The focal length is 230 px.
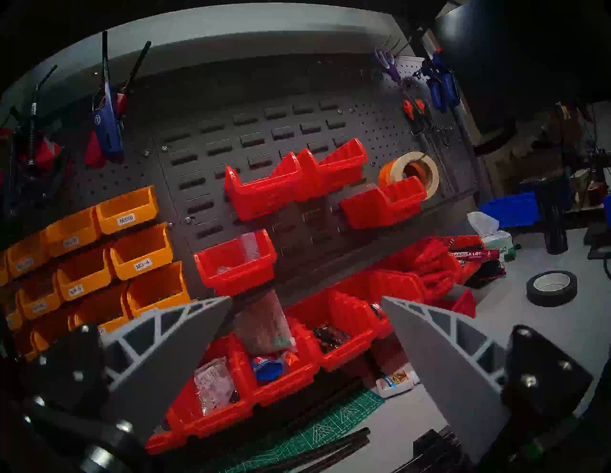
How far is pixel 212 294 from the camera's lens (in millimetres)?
441

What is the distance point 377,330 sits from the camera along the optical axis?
0.346m

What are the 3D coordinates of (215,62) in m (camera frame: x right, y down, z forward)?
(-0.204, -0.399, 0.470)

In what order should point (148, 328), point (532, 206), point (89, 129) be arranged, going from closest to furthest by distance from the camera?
point (148, 328) → point (89, 129) → point (532, 206)

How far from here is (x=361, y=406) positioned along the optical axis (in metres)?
0.340

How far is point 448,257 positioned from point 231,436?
1.690 feet

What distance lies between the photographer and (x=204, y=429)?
253 mm

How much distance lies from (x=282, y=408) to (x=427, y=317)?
0.424 meters

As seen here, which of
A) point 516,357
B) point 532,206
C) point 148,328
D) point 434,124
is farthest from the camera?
point 434,124

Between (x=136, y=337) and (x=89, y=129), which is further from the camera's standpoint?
(x=89, y=129)

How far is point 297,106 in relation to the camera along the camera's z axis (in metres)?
0.531

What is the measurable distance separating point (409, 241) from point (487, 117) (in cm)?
40.8

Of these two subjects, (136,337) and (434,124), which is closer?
(136,337)

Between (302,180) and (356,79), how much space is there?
409 millimetres

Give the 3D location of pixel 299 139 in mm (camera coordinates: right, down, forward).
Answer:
(-12, -226, 526)

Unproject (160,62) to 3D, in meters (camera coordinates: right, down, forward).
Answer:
(-0.387, -0.470, 0.521)

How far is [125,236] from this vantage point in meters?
0.379

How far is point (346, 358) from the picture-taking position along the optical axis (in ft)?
1.095

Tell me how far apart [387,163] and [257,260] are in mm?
419

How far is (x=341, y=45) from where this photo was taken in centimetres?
72.3

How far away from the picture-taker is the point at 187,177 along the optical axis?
0.438m

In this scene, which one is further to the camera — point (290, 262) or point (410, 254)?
point (410, 254)

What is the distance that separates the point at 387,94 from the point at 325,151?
0.974ft
